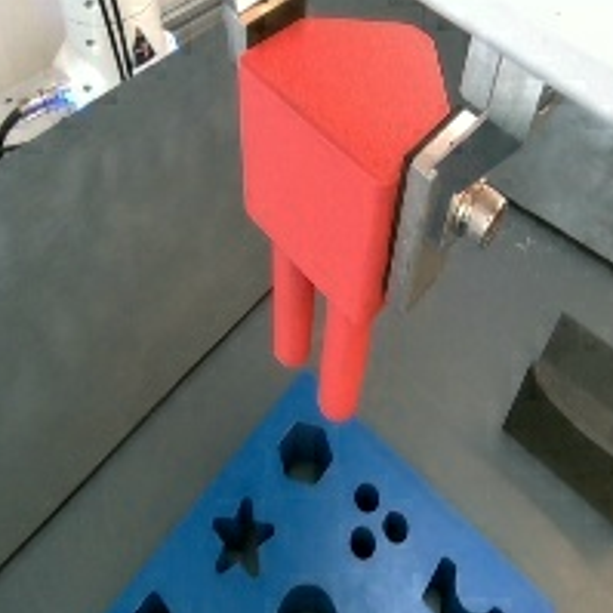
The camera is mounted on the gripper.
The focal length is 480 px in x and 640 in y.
Operator: 37 cm: is the point at (186, 4) farther than that from the camera? Yes or no?
Robot: yes
Operator: I need to know if the point at (571, 552) is closer than 20 cm to the camera. Yes or no?
Robot: no
Operator: depth from camera for the point at (488, 303)
Robot: 52.7 cm
Operator: What is the distance between the camera and the point at (164, 337)?
Robot: 46.4 cm
Operator: Which of these is closer to the viewer: the point at (241, 432) or the point at (466, 611)?
Robot: the point at (466, 611)
Operator: From this vantage point, how far off is the point at (266, 251)?
Robot: 52.8 cm
